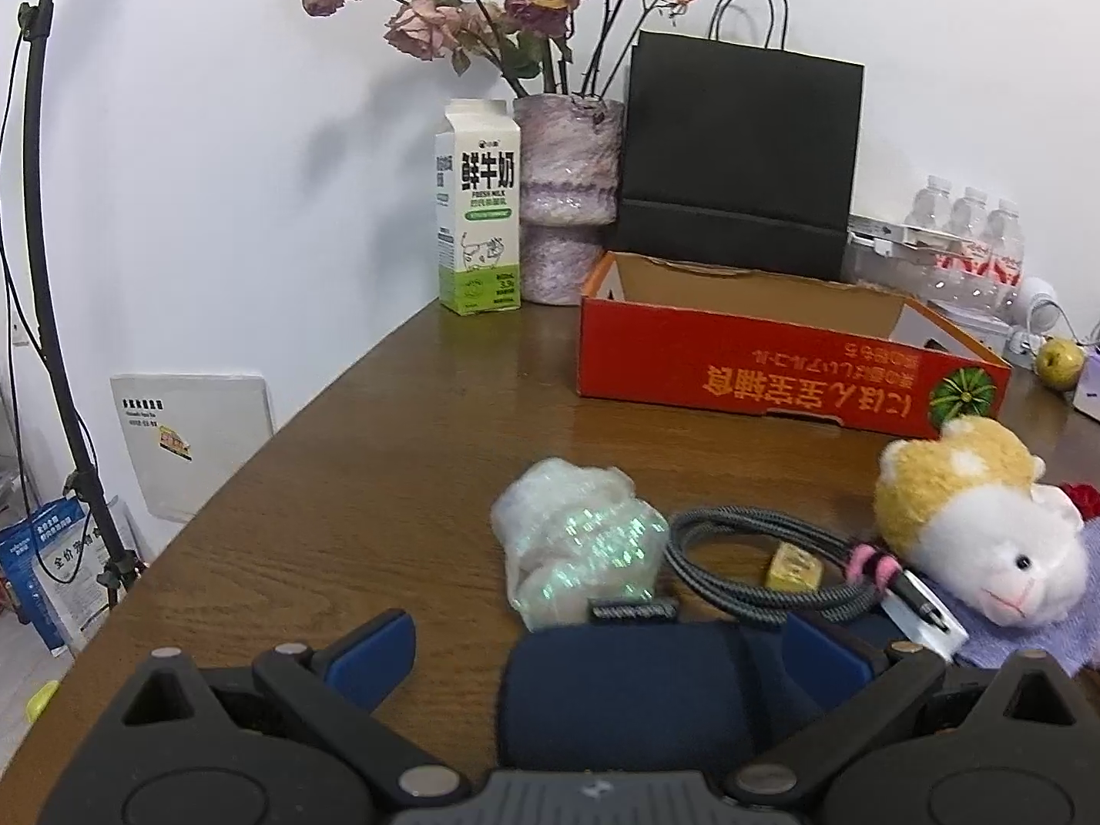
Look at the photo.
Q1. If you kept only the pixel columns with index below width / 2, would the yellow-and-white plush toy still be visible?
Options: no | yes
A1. no

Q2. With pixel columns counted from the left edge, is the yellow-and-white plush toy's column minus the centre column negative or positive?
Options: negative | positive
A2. positive

